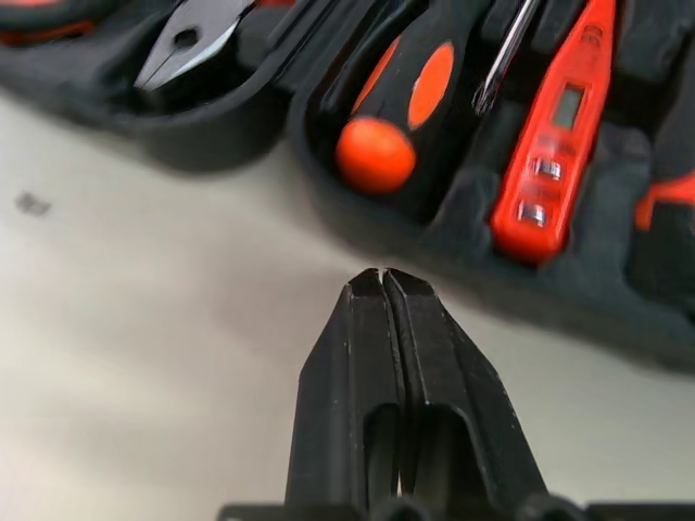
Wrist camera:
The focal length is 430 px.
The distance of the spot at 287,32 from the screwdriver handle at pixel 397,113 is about four centimetres.
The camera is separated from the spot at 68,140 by thirteen centimetres.
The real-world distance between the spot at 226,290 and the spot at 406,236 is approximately five centimetres.
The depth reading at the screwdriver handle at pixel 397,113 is eleven centimetres.
